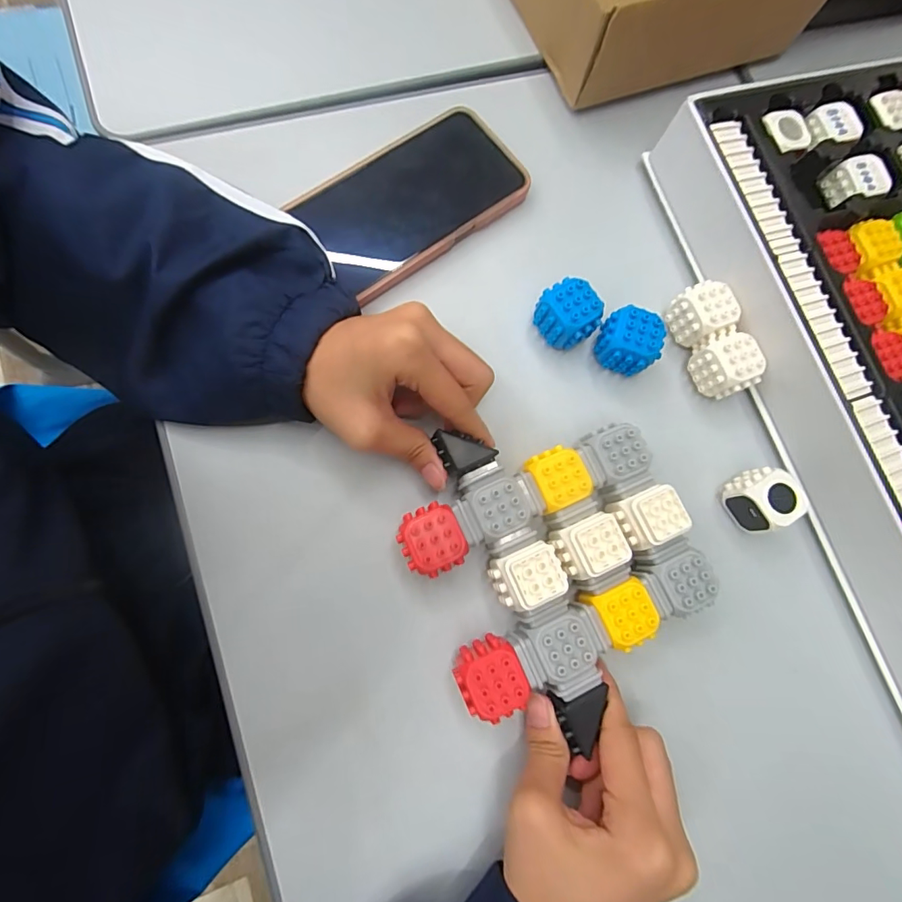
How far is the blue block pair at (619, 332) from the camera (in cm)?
30.2
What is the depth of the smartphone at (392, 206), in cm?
31.9
